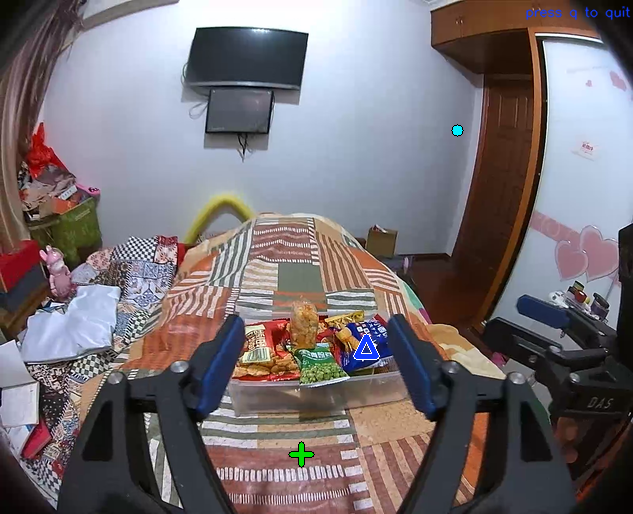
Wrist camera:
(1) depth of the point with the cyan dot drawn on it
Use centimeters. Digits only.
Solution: 172.0
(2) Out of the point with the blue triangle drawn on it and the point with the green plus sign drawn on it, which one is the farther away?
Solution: point with the blue triangle drawn on it
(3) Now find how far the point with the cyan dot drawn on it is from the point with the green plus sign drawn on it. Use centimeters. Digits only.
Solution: 239.8
